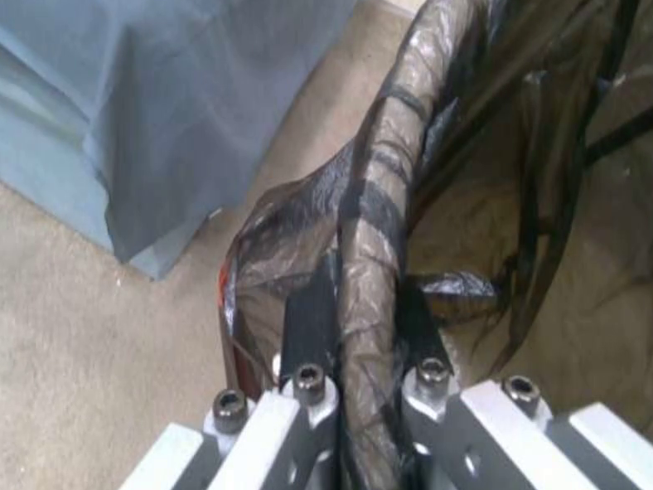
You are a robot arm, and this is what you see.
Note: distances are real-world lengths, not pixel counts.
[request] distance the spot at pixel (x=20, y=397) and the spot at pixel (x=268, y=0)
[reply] 40.1 cm
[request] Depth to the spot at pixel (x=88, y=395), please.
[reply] 42.5 cm
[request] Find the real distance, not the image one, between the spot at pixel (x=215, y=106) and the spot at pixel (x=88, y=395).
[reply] 27.5 cm
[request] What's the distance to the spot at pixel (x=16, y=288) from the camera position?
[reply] 47.2 cm
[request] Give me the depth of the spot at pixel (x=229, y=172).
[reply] 40.7 cm
